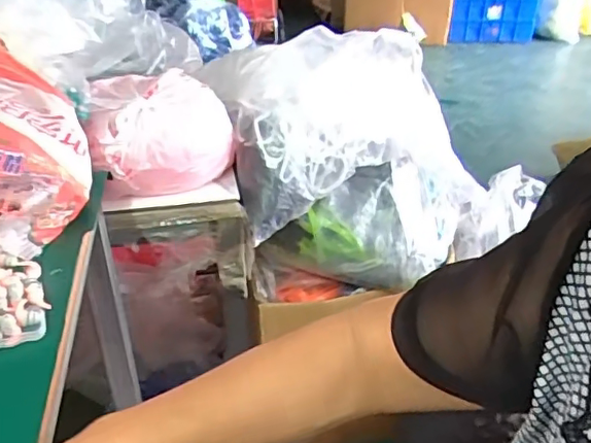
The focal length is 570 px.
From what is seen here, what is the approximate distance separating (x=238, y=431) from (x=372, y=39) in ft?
2.802

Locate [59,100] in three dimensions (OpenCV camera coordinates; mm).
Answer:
(-279, -143, 675)

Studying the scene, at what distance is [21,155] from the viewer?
0.562 m

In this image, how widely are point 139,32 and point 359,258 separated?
0.569m

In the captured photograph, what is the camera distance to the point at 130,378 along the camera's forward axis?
916 mm

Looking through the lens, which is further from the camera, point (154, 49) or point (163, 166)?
point (154, 49)

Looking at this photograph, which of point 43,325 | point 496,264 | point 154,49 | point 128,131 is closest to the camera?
point 496,264

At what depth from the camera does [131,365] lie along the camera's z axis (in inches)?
36.14

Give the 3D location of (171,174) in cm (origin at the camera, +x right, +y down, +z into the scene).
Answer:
(-17.2, -6.5, 79.1)

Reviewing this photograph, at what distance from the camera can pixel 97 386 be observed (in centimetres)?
127.3

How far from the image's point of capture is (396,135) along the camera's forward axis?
4.162ft

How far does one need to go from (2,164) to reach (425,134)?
1.020 m

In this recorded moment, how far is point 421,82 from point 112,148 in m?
0.805

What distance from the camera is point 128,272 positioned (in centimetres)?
88.5

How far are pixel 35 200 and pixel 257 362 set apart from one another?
0.920ft

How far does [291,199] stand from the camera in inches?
33.32

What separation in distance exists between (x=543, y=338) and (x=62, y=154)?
20.63 inches

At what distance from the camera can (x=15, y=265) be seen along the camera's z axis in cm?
54.8

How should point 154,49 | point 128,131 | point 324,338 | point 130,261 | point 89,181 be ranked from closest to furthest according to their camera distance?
point 324,338, point 89,181, point 128,131, point 130,261, point 154,49

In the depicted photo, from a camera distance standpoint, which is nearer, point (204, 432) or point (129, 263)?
point (204, 432)

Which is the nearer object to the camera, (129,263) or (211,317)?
(129,263)

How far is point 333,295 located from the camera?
1018 mm

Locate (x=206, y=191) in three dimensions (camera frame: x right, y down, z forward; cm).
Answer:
(-13.0, -4.4, 83.3)
